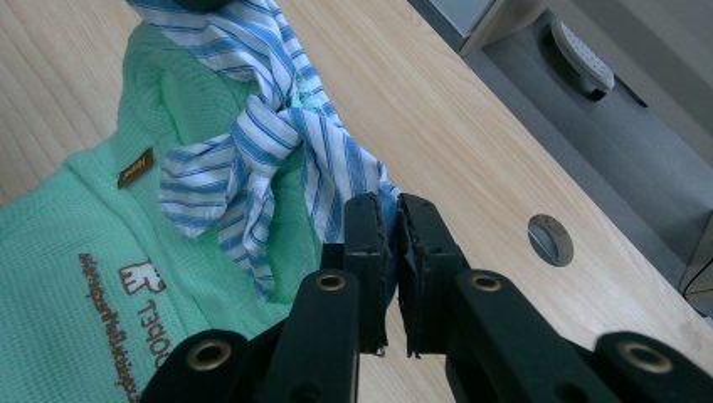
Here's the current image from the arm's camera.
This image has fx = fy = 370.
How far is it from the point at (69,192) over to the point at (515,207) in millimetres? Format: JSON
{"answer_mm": 327}
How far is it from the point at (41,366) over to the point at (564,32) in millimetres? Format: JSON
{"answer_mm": 1792}
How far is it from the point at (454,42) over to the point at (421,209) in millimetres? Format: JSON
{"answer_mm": 1411}
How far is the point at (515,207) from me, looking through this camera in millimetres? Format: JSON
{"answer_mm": 323}
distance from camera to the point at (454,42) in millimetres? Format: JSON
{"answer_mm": 1329}
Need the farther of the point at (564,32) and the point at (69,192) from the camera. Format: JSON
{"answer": "point at (564,32)"}
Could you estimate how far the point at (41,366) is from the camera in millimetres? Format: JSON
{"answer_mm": 174}
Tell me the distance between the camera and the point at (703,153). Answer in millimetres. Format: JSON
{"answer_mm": 1009}
